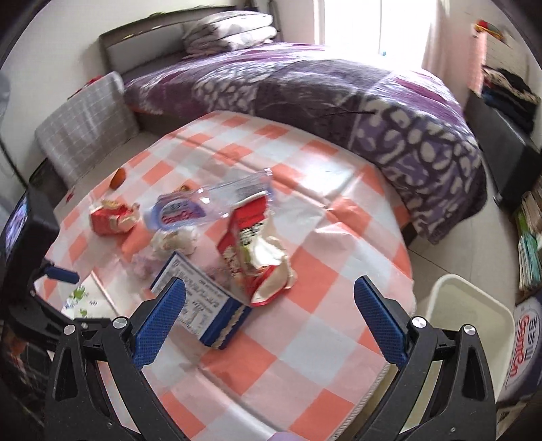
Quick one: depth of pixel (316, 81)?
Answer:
Around 39.2 centimetres.
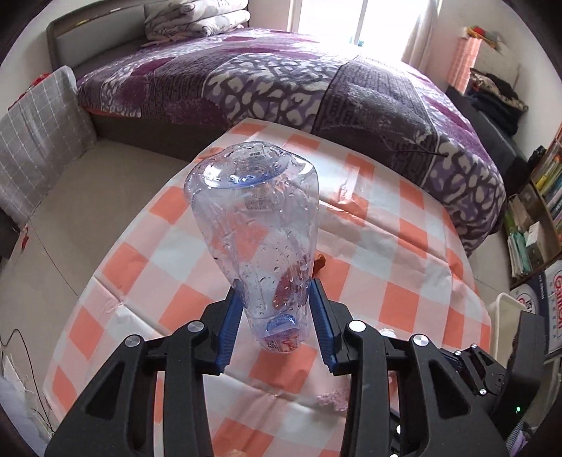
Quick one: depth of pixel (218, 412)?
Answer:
Around 15.7 centimetres.
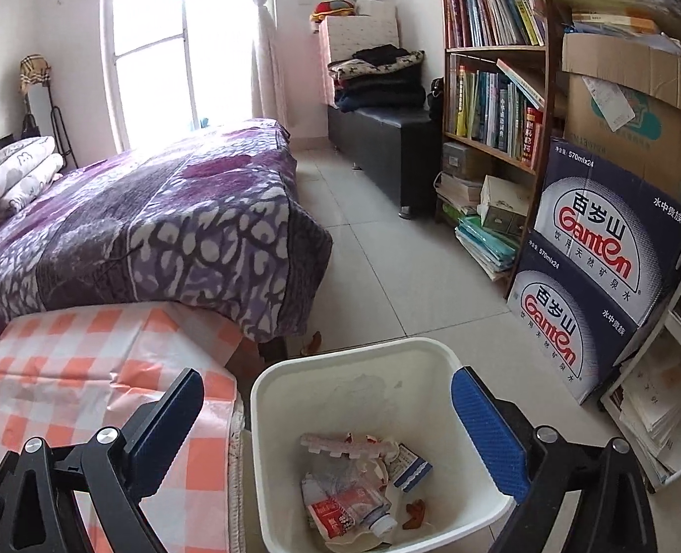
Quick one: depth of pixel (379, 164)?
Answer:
Around 126.7 centimetres.
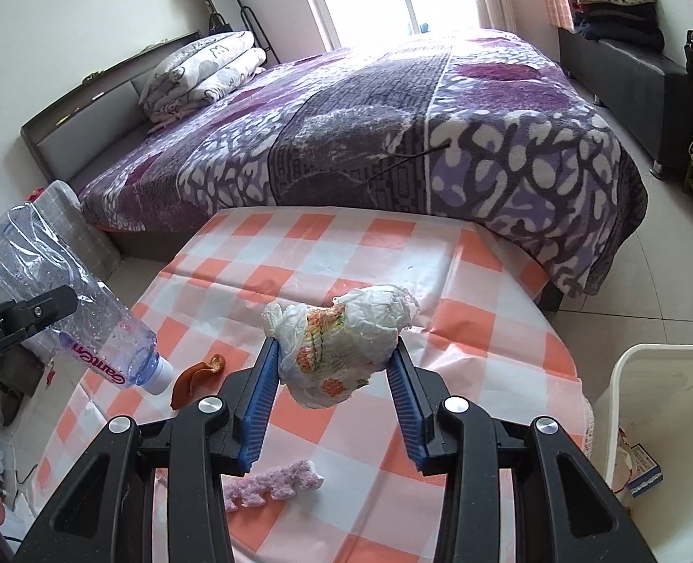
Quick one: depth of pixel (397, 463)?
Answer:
Around 20.2 centimetres.
